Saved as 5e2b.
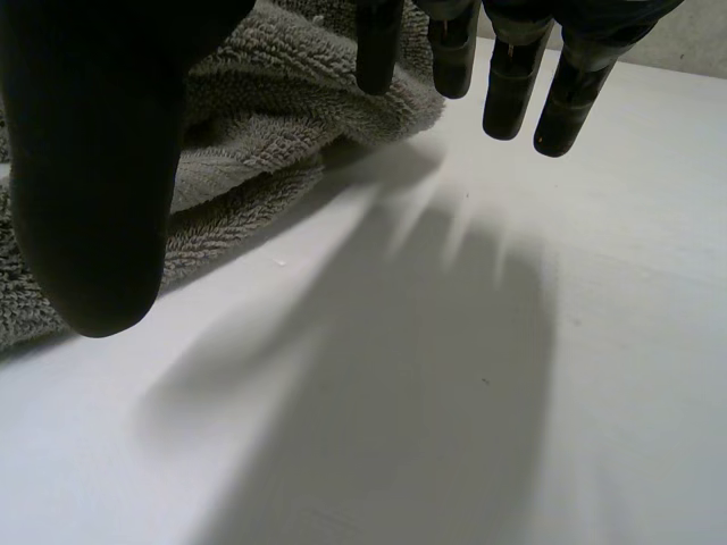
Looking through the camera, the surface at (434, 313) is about 16.6 cm away.
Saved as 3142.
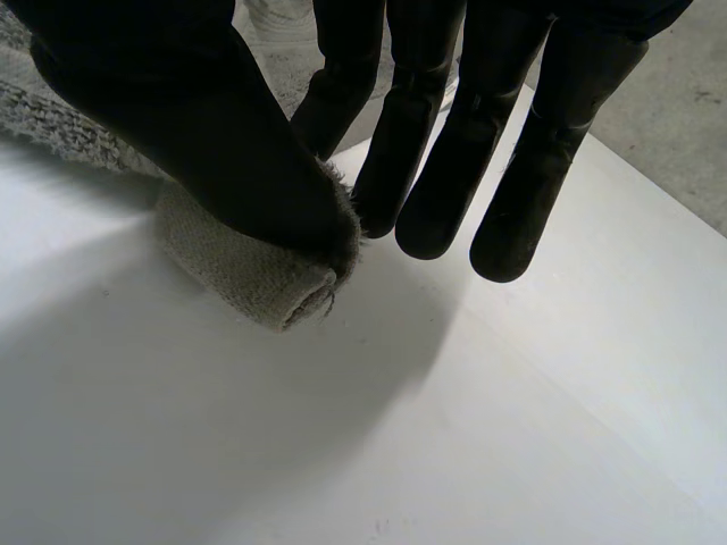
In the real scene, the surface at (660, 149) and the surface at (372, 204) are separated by 60.6 cm, point to point.
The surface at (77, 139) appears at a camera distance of 12.8 cm.
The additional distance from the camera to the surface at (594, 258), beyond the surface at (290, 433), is 16.9 cm.
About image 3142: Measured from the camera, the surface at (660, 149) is 57.9 cm away.
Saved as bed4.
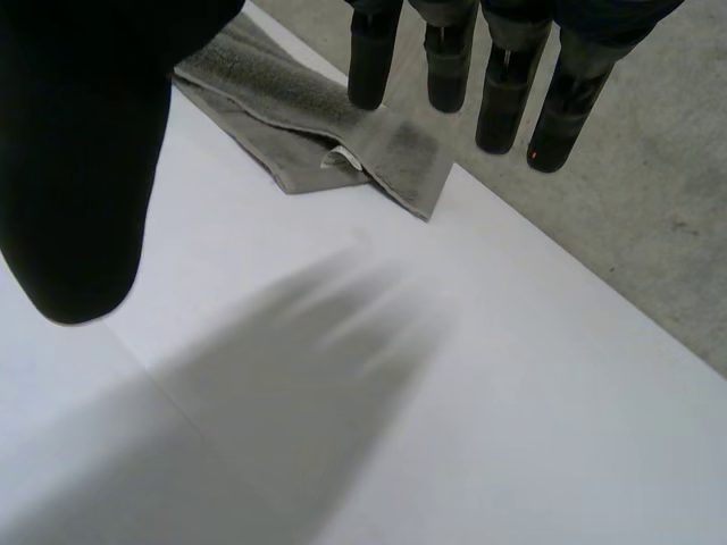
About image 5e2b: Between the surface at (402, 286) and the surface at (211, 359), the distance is 7.6 cm.
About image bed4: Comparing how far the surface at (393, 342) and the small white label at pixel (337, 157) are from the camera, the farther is the small white label at pixel (337, 157).
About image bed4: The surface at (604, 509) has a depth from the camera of 24.8 cm.
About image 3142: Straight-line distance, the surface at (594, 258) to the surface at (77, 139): 27.3 cm.
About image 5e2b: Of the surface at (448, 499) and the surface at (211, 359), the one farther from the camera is the surface at (211, 359).
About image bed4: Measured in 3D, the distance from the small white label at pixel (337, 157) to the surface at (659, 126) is 38.5 cm.
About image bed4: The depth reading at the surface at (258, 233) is 27.8 cm.
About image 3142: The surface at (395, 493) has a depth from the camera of 11.1 cm.
